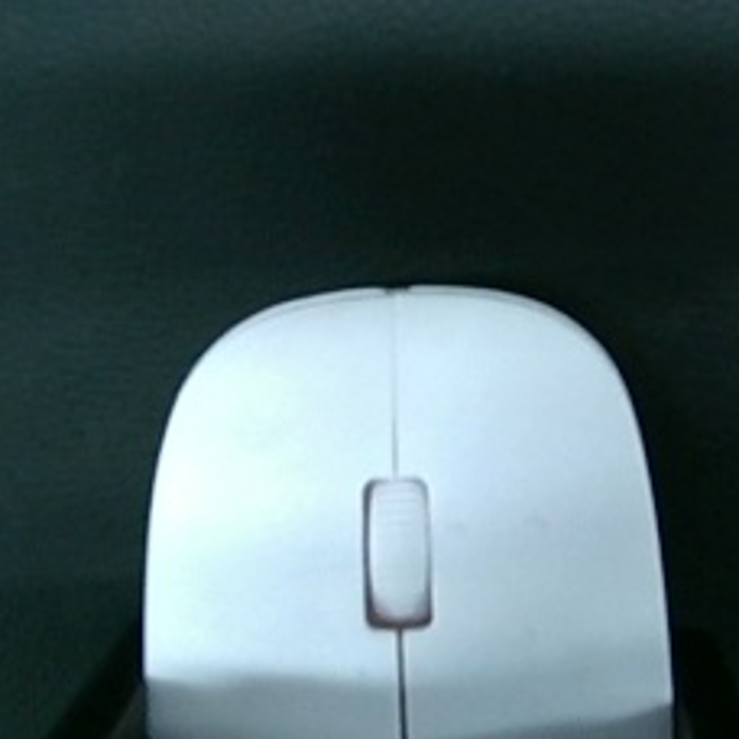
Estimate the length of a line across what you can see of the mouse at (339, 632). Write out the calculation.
Actual size ~ 5.9 cm
Opposite edges: (143, 636), (665, 627)
Size in pixels = sqrt((665 - 143)**2 + (636 - 627)**2) = 522 px
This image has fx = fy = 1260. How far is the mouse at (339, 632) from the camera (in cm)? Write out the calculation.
Distance = focal length * actual size / size in pixels = 1260 * 5.9 / 522 = 14.2 cm
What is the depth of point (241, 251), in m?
0.156
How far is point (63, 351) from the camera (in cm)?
15.9
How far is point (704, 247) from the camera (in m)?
0.154
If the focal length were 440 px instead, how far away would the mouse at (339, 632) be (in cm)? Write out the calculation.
Distance = focal length * actual size / size in pixels = 440 * 5.9 / 522 = 5.0 cm
